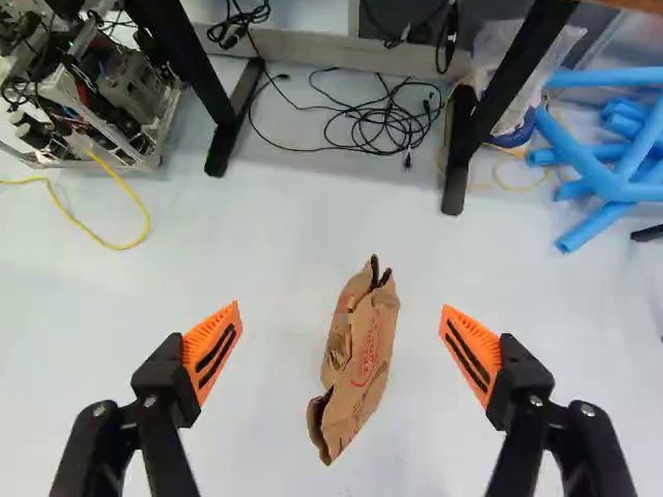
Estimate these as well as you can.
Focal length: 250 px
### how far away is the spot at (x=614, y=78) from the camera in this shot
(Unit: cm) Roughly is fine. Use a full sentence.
The spot at (x=614, y=78) lies at roughly 80 cm from the camera.

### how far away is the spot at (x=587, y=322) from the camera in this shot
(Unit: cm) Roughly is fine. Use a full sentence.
The spot at (x=587, y=322) lies at roughly 76 cm from the camera.

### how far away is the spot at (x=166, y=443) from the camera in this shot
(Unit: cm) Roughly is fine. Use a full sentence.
The spot at (x=166, y=443) lies at roughly 9 cm from the camera.

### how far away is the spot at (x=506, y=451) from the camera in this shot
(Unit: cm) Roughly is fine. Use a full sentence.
The spot at (x=506, y=451) lies at roughly 9 cm from the camera.

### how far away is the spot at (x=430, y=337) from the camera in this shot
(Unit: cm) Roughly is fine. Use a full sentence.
The spot at (x=430, y=337) lies at roughly 76 cm from the camera.

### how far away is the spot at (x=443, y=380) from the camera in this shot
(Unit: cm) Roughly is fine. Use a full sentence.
The spot at (x=443, y=380) lies at roughly 73 cm from the camera.

